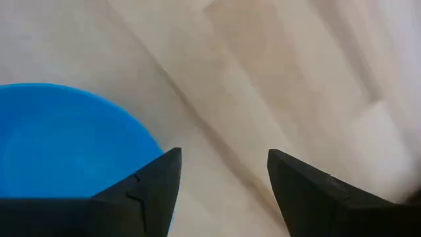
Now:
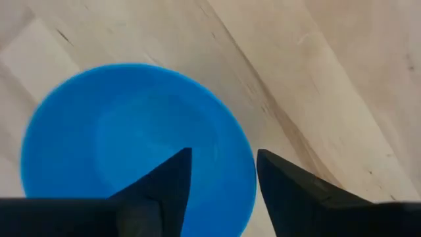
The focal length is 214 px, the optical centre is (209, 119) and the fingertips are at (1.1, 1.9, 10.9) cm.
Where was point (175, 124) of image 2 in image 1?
[97, 140]
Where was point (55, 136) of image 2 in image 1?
out of view
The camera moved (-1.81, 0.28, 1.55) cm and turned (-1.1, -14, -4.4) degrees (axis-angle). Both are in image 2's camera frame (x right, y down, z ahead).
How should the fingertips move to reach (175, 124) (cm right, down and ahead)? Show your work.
Match in image 1: (97, 140)
Lens distortion: small, but the parallax is too slight for a reliable depth
Depth ≈ 14.0 cm
Right of the camera = (x − centre x) × depth ÷ focal length = (175 − 209) × 14.0 ÷ 214 = -2.2 cm
Down from the camera = (y − centre y) × depth ÷ focal length = (124 − 119) × 14.0 ÷ 214 = 0.3 cm
From the fingertips = (right, down, depth) − fingertips = (-2.2, 0.3, 14.0) − (1.1, 1.9, 10.9) = (-3.3, -1.6, 3.1) cm
Would the fingertips close on that exact spot? no
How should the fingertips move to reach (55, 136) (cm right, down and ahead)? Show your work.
Match in image 1: out of view, so can't triangulate
Depth ≈ 11.8 cm
Right of the camera = (x − centre x) × depth ÷ focal length = (55 − 209) × 11.8 ÷ 214 = -8.5 cm
Down from the camera = (y − centre y) × depth ÷ focal length = (136 − 119) × 11.8 ÷ 214 = 0.9 cm
From the fingertips = (right, down, depth) − fingertips = (-8.5, 0.9, 11.8) − (1.1, 1.9, 10.9) = (-9.6, -1.0, 0.9) cm
Would the fingertips close on that exact spot? no
